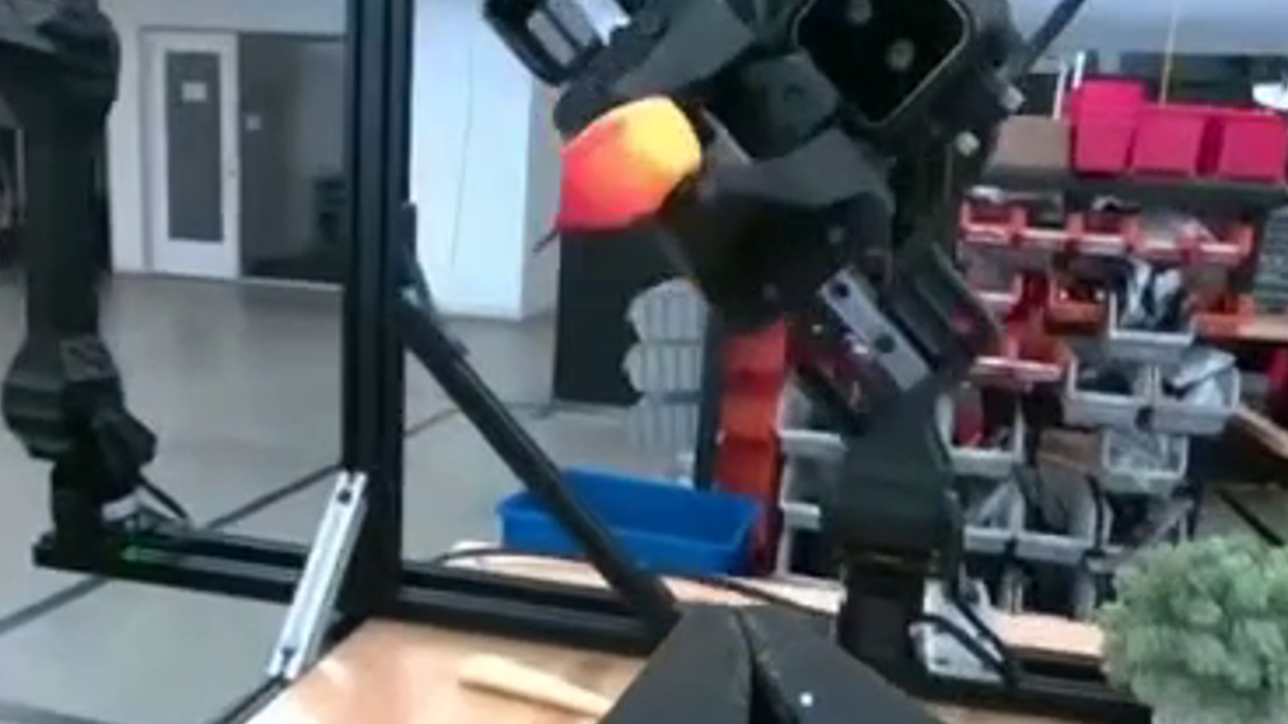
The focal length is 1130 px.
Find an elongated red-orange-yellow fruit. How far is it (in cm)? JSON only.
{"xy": [635, 155], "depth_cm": 25.6}
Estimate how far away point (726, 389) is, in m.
2.779
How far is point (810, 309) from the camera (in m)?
0.336
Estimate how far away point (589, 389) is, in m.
4.731
